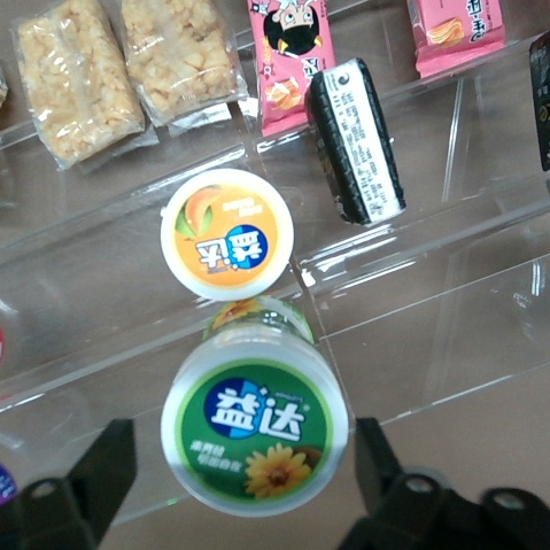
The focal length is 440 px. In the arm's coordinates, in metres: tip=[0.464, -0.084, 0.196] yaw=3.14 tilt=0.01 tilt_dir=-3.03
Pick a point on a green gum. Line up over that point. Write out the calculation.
Green gum: pixel (254, 430)
Spot straight below the gripper: (248, 428)
Gap right in the image ≈ 0.004 m
Gap up in the image ≈ 0.012 m
Image right, in the arm's axes = (cos(yaw), sin(yaw)) = (cos(3.14), sin(3.14)) = (-1.000, 0.002)
Image up, in the arm's axes = (-sin(yaw), cos(yaw)) = (-0.002, -1.000)
Move = gap right · image right + gap up · image up = 0.004 · (-1.000, 0.002) + 0.012 · (-0.002, -1.000) = (-0.004, -0.012) m
Goal = tip + move = (0.464, -0.084) + (-0.004, -0.012) = (0.460, -0.096) m
Length of the move = √((-0.004)² + (-0.012)²) = 0.013 m
Lined up before moving (within 0.02 m)? 0.013 < 0.02, so yes
